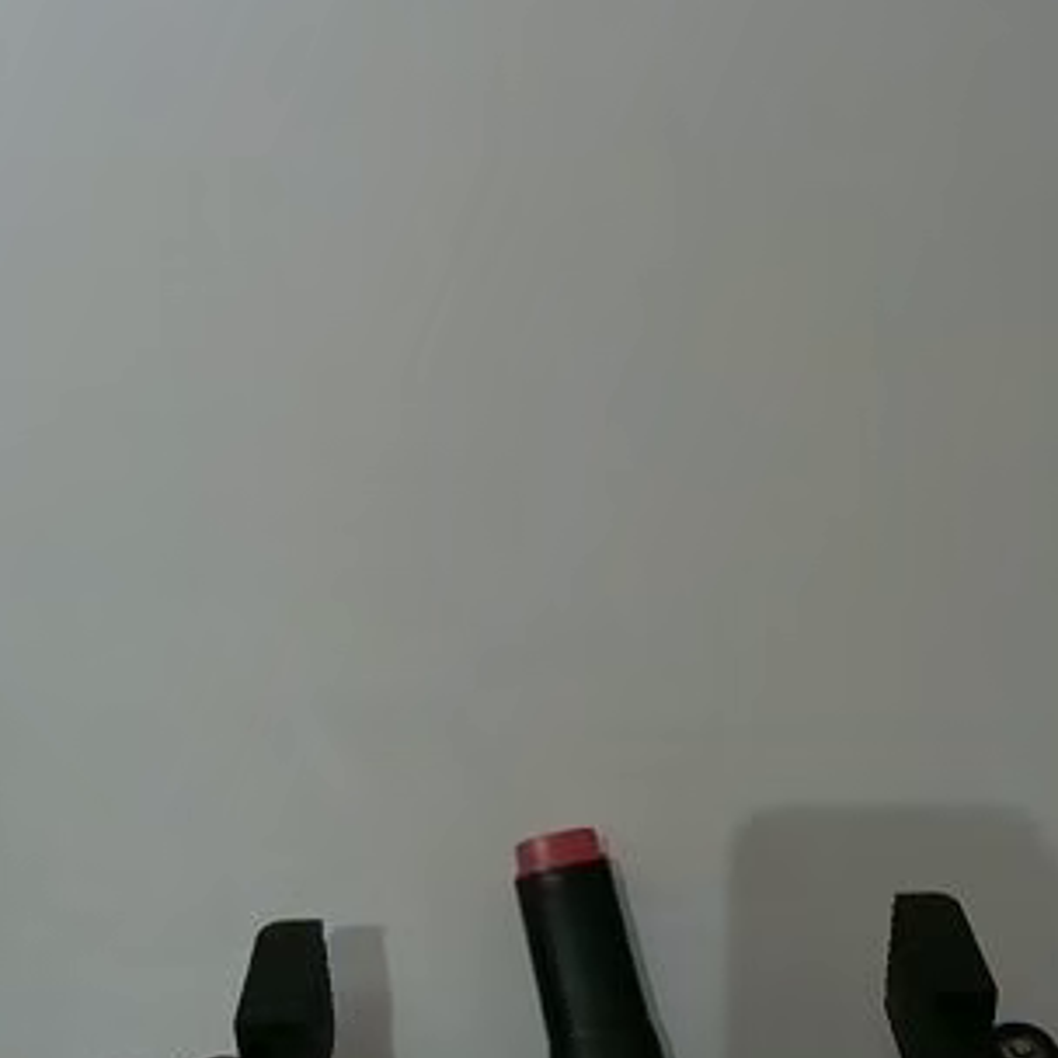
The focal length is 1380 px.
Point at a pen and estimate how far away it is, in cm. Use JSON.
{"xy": [593, 1017], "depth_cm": 18.4}
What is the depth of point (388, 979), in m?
0.201
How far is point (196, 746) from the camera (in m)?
0.213
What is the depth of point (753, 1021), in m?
0.207
